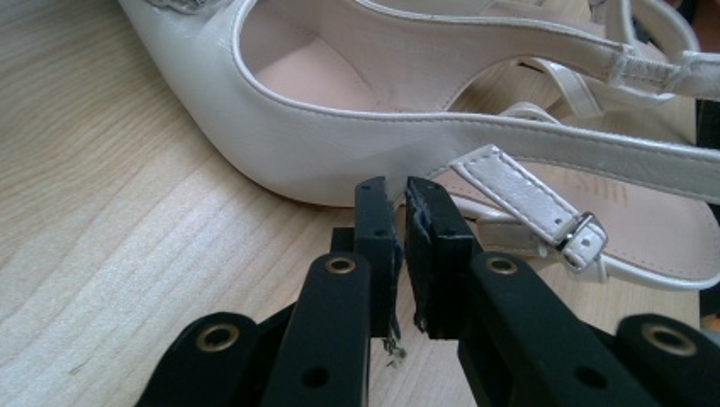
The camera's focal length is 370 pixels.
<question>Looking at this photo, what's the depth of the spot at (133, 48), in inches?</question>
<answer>5.6 inches</answer>
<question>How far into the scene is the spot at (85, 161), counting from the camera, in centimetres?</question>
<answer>11.7 centimetres</answer>
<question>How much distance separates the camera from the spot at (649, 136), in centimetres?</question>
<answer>28.0 centimetres</answer>
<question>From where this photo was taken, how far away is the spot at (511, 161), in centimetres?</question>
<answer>7.9 centimetres</answer>
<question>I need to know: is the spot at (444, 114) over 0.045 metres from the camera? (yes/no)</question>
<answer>Yes</answer>
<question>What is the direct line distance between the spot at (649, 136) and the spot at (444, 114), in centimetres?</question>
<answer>27.1 centimetres</answer>
